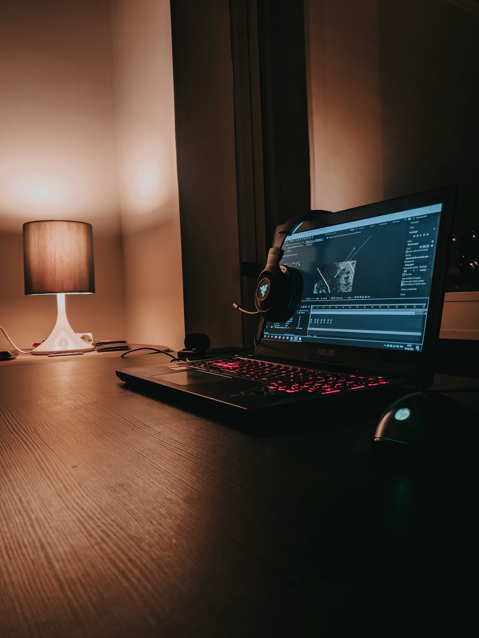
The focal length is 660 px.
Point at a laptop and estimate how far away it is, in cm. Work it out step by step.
Location: (338, 313)
Edge pixels: (159, 397), (450, 234)
Size in pixels = √((450 - 159)² + (397 - 234)²) = 334 px
Actual size ≈ 44.0 cm
Distance = focal length × actual size / size in pixels = 660 × 44.0 / 334 = 86.9 cm
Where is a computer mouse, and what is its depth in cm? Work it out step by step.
Location: (419, 427)
Edge pixels: (372, 445), (471, 409)
Size in pixels = √((471 - 372)² + (445 - 409)²) = 105 px
Actual size ≈ 9.2 cm
Distance = focal length × actual size / size in pixels = 660 × 9.2 / 105 = 57.8 cm
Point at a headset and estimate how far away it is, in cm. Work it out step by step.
Location: (278, 281)
Edge pixels: (256, 343), (296, 215)
Size in pixels = √((296 - 256)² + (343 - 215)²) = 134 px
Actual size ≈ 19.9 cm
Distance = focal length × actual size / size in pixels = 660 × 19.9 / 134 = 98.0 cm
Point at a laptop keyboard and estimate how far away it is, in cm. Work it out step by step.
Location: (288, 375)
Edge pixels: (187, 364), (384, 383)
Size in pixels = √((384 - 187)² + (383 - 364)²) = 198 px
Actual size ≈ 24.6 cm
Distance = focal length × actual size / size in pixels = 660 × 24.6 / 198 = 82.0 cm
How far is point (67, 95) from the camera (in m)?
2.04
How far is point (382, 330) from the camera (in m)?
0.85
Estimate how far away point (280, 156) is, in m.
1.44
